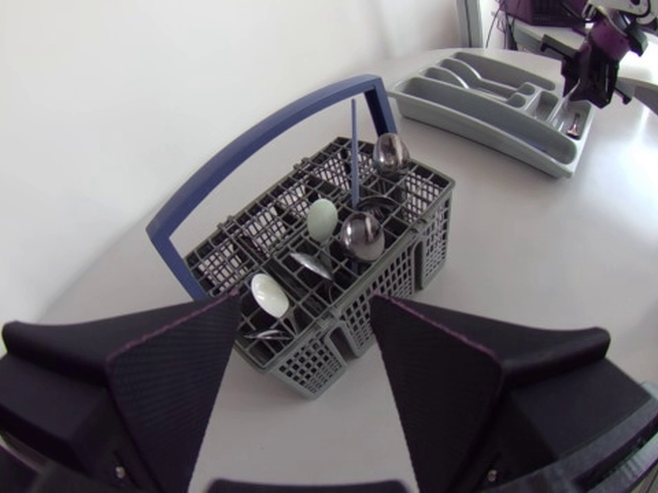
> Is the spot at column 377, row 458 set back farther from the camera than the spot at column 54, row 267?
no
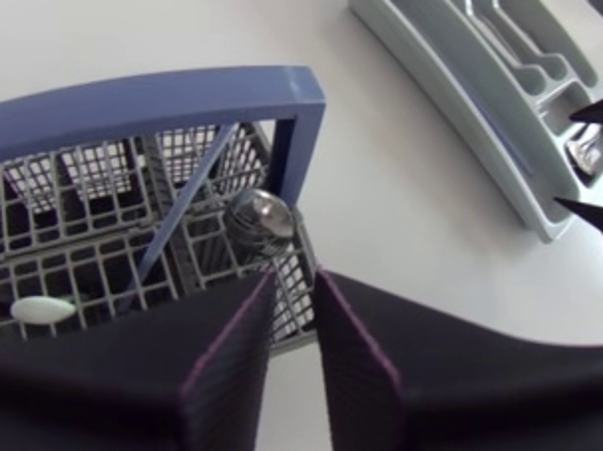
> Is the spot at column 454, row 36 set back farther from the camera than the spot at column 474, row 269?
yes
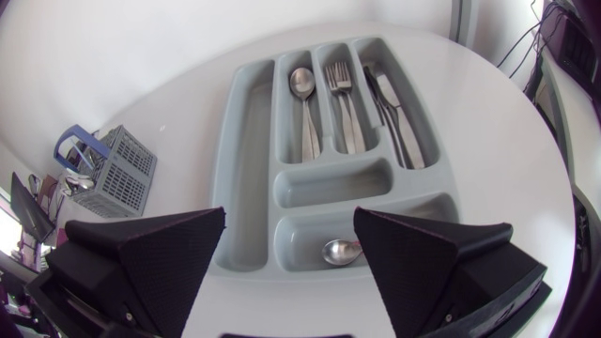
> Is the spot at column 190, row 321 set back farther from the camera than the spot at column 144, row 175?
no
